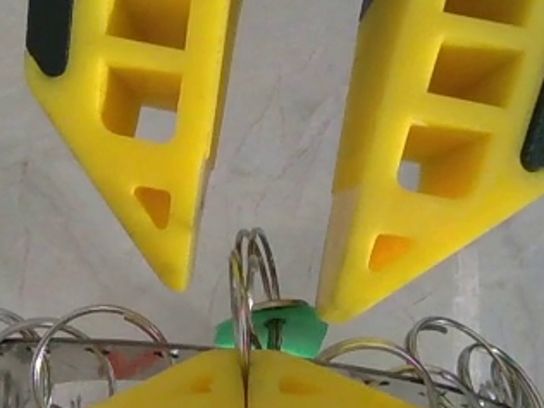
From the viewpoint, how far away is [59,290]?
0.307m

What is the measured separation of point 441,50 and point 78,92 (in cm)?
4.8

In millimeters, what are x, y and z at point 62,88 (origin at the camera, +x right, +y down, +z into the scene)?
(-28, -15, 88)

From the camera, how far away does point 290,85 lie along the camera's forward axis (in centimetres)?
37.1

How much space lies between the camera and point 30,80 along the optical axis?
0.287 feet

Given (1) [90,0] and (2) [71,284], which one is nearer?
(1) [90,0]

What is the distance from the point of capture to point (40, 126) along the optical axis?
1.120 ft

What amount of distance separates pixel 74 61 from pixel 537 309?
0.972ft

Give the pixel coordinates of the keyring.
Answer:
[88,350]

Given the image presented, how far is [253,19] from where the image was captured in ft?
1.273

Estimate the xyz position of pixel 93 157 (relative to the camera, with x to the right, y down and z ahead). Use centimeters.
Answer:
(-2.4, -0.6, 9.0)

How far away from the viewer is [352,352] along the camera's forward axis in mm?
310

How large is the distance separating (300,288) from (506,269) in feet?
0.338

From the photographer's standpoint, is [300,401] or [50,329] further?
[50,329]

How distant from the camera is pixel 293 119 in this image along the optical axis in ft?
1.186

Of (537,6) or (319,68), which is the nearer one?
(537,6)

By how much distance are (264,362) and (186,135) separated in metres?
0.031

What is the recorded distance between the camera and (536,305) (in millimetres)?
333
